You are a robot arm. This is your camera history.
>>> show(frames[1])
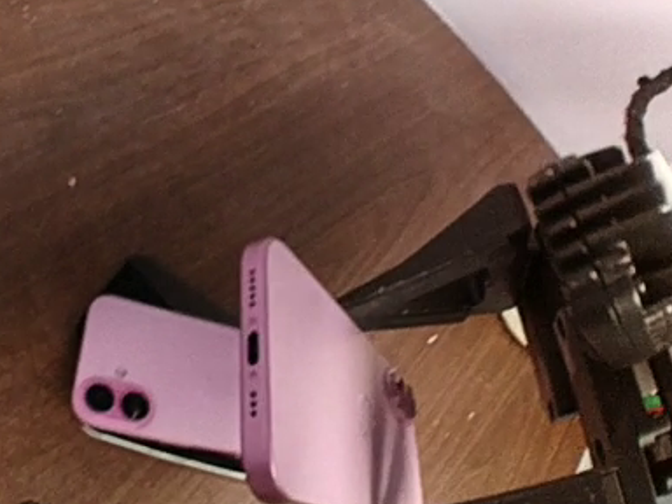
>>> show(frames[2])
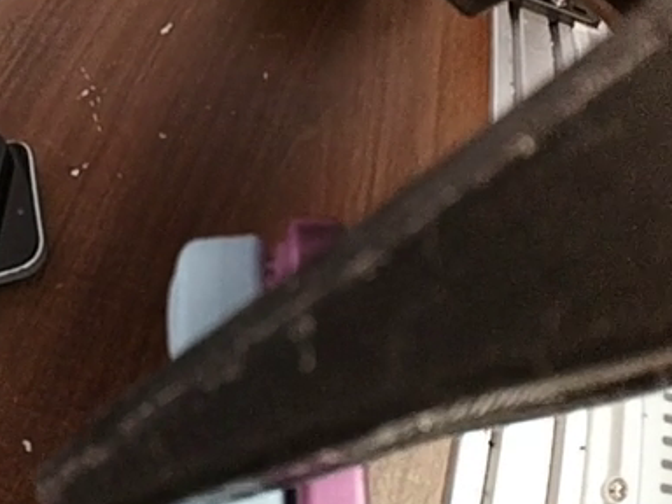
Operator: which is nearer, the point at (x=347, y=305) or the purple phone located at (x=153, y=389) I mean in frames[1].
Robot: the point at (x=347, y=305)
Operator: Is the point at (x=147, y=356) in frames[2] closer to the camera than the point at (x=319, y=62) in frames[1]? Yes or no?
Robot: yes
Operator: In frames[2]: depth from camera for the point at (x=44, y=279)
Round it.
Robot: 22 centimeters
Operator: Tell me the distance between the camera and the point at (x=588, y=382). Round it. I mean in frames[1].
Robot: 16 centimeters
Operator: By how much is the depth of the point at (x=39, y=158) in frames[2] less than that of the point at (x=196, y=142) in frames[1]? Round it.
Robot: 15 centimeters
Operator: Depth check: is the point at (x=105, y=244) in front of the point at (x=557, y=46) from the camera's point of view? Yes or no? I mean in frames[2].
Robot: yes
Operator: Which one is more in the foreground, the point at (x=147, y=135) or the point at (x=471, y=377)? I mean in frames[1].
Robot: the point at (x=147, y=135)
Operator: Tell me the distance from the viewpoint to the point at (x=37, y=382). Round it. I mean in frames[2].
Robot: 20 centimeters
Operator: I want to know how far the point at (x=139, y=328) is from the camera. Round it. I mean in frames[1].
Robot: 28 centimeters
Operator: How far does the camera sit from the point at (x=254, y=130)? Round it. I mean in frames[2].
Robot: 27 centimeters
